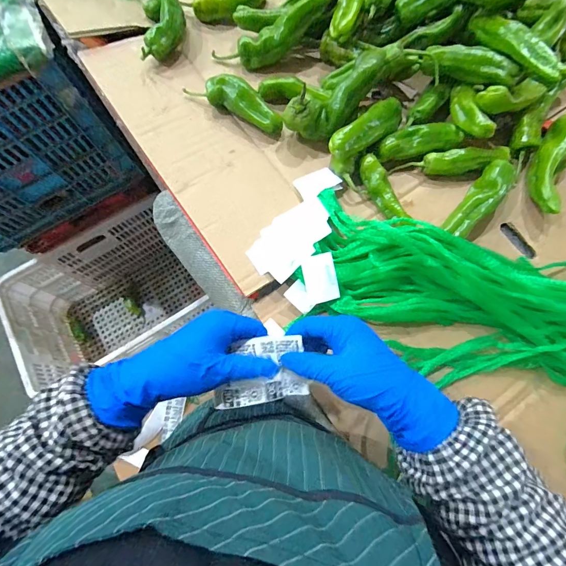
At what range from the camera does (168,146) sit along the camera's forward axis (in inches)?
19.87

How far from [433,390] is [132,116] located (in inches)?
21.20

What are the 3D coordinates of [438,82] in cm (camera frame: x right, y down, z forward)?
(22.8, -29.3, 49.2)

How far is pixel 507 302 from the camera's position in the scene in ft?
1.34

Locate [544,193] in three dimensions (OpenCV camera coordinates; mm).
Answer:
(357, -121, 455)

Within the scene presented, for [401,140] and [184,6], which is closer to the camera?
[401,140]

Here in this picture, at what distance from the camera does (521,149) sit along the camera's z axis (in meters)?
0.48

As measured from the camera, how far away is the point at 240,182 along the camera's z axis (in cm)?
49.8

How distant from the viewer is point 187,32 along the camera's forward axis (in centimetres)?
58.4

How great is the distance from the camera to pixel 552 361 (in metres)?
0.41

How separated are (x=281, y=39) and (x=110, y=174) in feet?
2.16

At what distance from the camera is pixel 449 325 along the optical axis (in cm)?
43.0

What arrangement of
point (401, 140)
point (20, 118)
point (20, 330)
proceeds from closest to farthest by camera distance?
1. point (401, 140)
2. point (20, 118)
3. point (20, 330)

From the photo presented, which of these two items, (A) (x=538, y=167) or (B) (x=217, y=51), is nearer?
(A) (x=538, y=167)

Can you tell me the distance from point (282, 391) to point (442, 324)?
0.767ft

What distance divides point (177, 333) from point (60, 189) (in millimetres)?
831

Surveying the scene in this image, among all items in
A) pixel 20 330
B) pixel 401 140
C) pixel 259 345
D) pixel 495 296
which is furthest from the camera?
pixel 20 330

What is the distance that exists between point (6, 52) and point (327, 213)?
640 millimetres

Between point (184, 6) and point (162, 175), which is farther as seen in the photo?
point (184, 6)

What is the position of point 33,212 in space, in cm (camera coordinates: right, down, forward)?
(-66.5, -18.7, 92.3)

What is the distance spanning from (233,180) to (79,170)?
24.29 inches

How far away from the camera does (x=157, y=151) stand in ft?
1.64

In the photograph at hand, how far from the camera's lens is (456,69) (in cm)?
46.9
